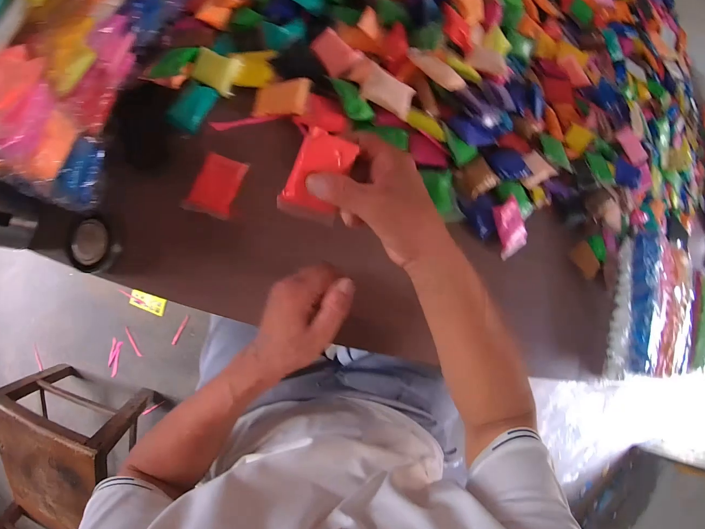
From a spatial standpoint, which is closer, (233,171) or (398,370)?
(233,171)

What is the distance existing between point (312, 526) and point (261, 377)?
0.488 ft

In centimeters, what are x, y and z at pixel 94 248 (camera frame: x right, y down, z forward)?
(-27.3, -1.7, 27.4)

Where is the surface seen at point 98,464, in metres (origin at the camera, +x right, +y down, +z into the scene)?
(-0.517, 0.418, 0.437)

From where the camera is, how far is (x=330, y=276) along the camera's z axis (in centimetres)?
30.6

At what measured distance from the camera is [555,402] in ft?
1.996

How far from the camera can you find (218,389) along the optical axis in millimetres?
293

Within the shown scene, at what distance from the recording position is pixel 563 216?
0.437 m

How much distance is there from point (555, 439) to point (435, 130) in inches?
28.37

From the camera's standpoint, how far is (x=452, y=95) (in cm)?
37.8

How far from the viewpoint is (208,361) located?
43.9 cm

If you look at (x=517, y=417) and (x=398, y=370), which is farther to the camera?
(x=398, y=370)

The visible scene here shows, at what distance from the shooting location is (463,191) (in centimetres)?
39.7

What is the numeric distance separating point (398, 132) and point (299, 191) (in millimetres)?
184

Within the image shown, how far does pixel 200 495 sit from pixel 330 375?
264 millimetres

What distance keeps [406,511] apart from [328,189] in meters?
0.267

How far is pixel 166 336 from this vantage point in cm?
88.4

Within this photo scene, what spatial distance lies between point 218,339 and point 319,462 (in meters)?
0.232

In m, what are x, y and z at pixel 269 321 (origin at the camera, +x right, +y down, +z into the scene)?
(-0.079, 0.054, 0.307)

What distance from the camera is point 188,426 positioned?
0.900 ft
